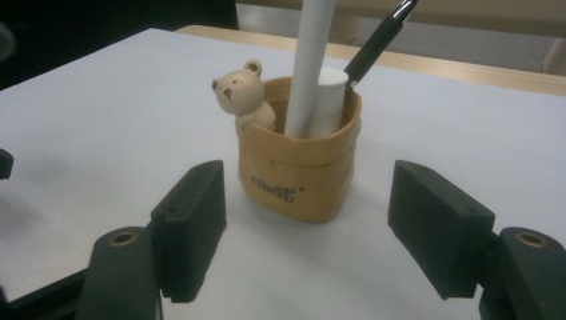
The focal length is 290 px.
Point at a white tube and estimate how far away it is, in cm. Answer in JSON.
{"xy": [317, 12], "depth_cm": 11.8}
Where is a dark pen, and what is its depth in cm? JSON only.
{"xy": [358, 67], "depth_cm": 17.0}
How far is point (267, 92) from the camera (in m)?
0.204
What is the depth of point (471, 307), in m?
0.157
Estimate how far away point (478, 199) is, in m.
0.210
